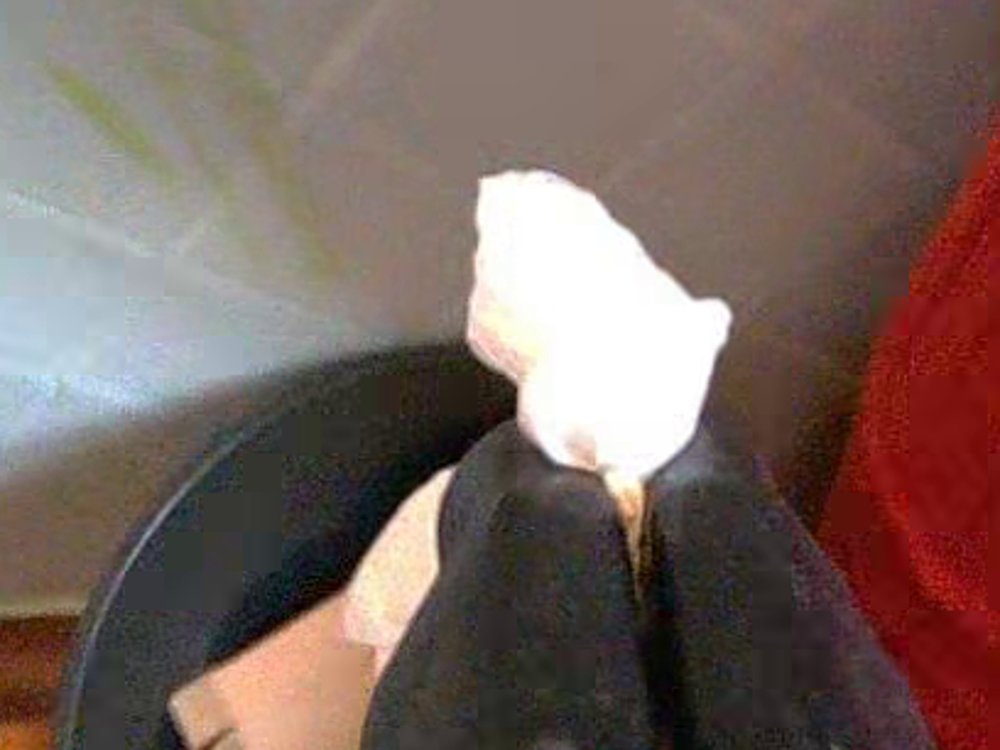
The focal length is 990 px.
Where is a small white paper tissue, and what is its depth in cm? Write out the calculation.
Location: (604, 341)
Opposite edges: (479, 250), (694, 428)
Apparent size = sqrt((694 - 479)^2 + (428 - 250)^2) = 279 px
True size ≈ 2.4 cm
Depth = focal length * true size / apparent size = 990 * 2.4 / 279 = 8.5 cm
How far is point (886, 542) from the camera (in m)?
0.39
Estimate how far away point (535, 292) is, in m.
0.08
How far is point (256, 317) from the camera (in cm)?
42.2
